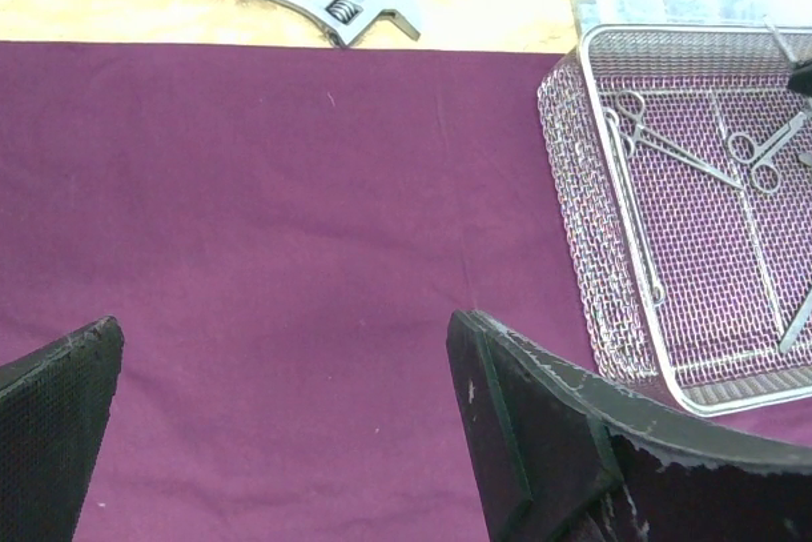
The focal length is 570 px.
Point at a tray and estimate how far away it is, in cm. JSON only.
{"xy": [740, 243], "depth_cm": 43.6}
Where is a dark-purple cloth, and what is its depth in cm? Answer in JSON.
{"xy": [274, 201], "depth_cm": 36.2}
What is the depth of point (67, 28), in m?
0.360
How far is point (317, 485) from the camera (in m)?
0.327
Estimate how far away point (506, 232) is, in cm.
39.3
